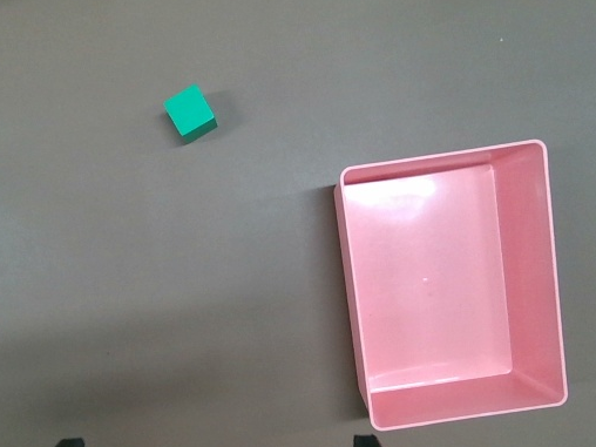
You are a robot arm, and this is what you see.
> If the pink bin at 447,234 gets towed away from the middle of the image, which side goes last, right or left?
left
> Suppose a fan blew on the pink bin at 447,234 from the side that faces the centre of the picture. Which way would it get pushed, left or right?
right
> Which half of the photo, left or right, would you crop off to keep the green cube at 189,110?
right
